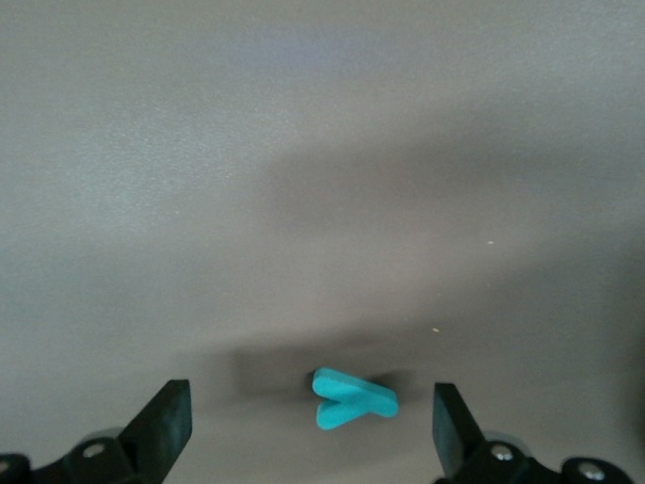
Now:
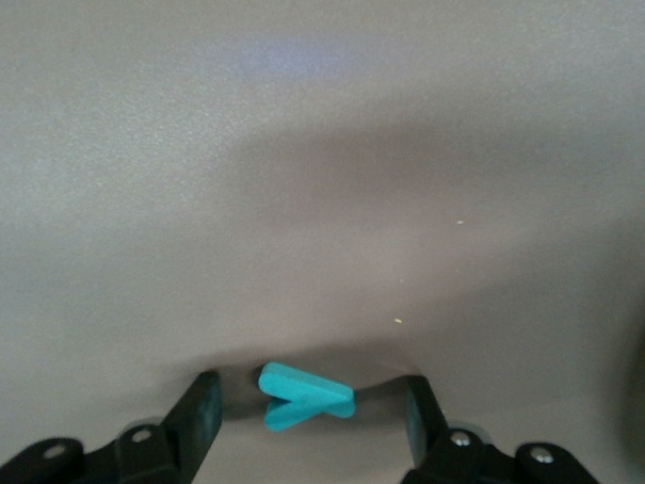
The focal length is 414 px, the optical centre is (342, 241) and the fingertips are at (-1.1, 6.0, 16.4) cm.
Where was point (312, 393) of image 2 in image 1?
[359, 395]
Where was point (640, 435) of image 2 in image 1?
out of view
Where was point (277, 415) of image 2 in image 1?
[328, 415]
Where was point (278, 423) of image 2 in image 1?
[330, 423]
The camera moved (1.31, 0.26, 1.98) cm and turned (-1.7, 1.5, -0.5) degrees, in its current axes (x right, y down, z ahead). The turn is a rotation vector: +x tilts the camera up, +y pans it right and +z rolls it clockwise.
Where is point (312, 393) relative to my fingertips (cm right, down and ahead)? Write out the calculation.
In image 1: (359, 395)
Lens distortion: small
Corrected for the turn = (359, 395) rotated by (1.7, -1.5, 0.5) degrees = (347, 381)
Parallax in x = 347 − 312 = 35 px
Pixels from centre = 347 − 342 = 5 px
Depth = (focal length × move right − pixels from centre × move ahead) ÷ parallax = (414 × 1.31 − 5 × 1.98) ÷ 35 = (542.34 − 9.9) ÷ 35 = 532.44 ÷ 35 = 15.2 cm
Right of the camera = (x − centre x) × depth ÷ focal length = (312 − 342) × 15.2 ÷ 414 = -1.1 cm
Down from the camera = (y − centre y) × depth ÷ focal length = (393 − 241) × 15.2 ÷ 414 = 5.6 cm
From the fingertips = (right, down, depth) − fingertips = (-1.1, 5.6, 15.2) − (-1.1, 6.0, 16.4) = (0.0, -0.4, -1.2) cm
Between the fingers? yes
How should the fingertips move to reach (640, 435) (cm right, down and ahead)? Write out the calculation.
In image 1: out of view, so can't triangulate
Depth ≈ 15.3 cm
Right of the camera ≈ 11.1 cm
Down from the camera ≈ 7.3 cm
From the fingertips = (right, down, depth) − fingertips = (11.1, 7.3, 15.3) − (-1.1, 6.0, 16.4) = (12.2, 1.3, -1.1) cm
Between the fingers? no
